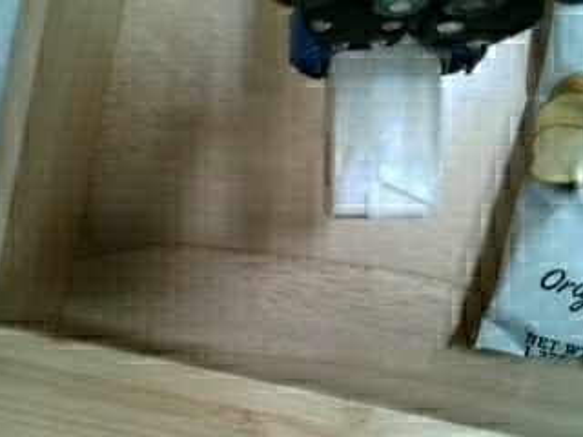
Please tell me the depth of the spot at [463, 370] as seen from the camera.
~27 centimeters.
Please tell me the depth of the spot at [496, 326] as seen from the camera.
~25 centimeters.
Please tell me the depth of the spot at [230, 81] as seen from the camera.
~25 centimeters.
